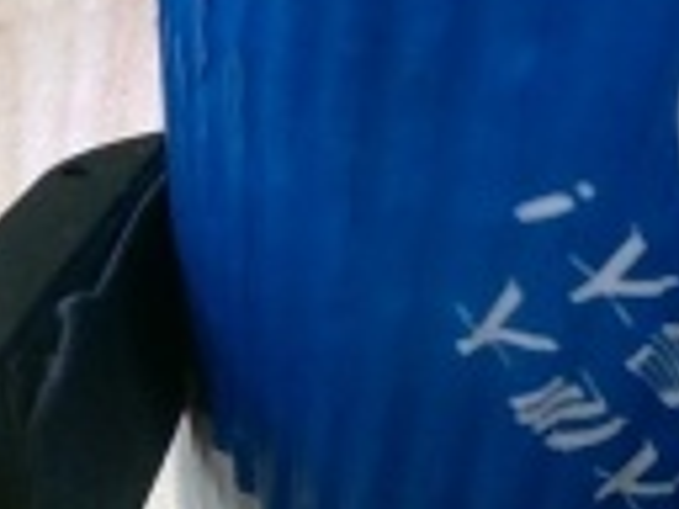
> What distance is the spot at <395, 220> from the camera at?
Around 0.057 metres
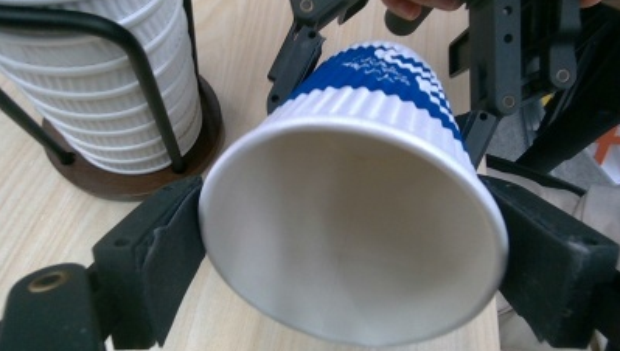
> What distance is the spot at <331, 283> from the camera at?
Around 0.100 metres
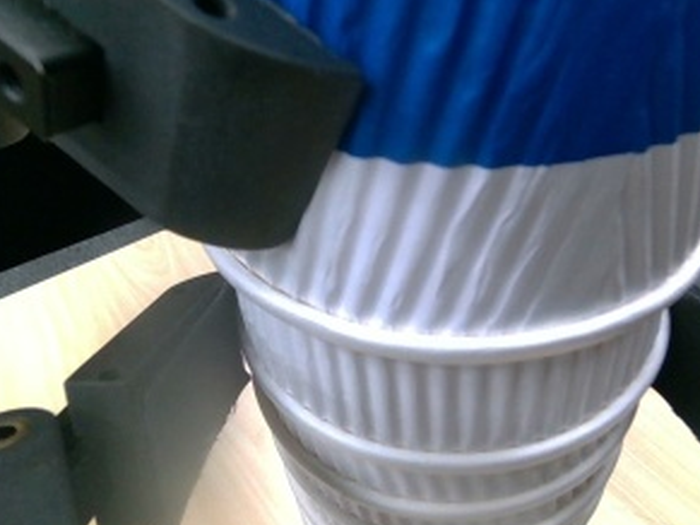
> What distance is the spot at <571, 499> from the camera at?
Around 0.076 metres
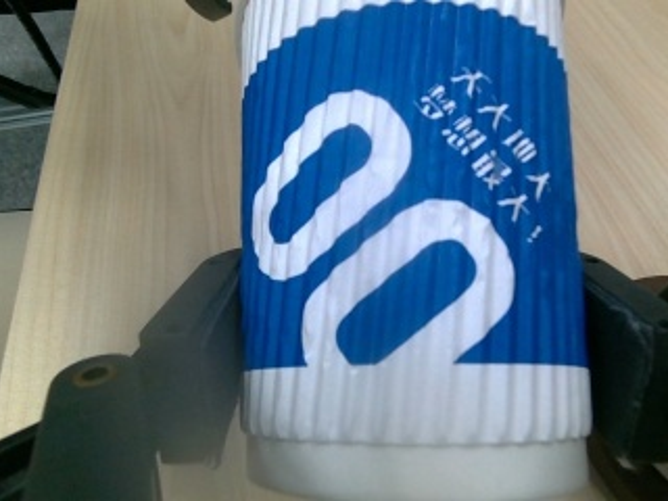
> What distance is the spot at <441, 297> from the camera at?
Around 0.055 metres
